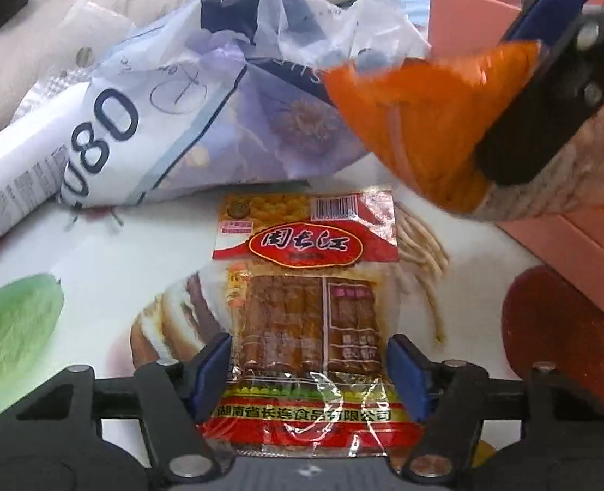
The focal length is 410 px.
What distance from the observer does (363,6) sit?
0.200 metres

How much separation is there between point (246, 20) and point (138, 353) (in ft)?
0.503

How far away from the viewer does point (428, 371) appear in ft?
0.334

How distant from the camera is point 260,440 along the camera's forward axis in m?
0.133

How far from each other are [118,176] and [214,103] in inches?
2.73

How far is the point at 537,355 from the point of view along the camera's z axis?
15.1 centimetres

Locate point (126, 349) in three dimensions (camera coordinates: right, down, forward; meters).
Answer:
(-0.075, 0.044, 0.160)

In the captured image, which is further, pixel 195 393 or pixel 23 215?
pixel 23 215

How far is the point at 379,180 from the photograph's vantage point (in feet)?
0.759

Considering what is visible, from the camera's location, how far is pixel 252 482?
0.055 meters

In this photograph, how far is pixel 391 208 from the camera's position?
0.701ft

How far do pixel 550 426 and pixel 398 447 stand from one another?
7.8cm

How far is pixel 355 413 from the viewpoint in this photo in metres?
0.139

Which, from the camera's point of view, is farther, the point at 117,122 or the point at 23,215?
the point at 23,215

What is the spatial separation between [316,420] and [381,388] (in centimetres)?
2.7

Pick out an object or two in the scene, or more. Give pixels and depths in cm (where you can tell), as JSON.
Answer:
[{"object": "crumpled tissue bag", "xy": [204, 88], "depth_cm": 17.0}, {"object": "food-print tablecloth", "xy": [106, 279], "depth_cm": 18.7}, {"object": "orange packet", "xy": [422, 126]}, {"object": "red snack packet", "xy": [308, 301], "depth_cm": 17.2}]

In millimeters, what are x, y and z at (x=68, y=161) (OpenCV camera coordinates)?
(-135, -49, 205)

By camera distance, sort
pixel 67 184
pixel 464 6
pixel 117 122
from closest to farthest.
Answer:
pixel 464 6, pixel 117 122, pixel 67 184
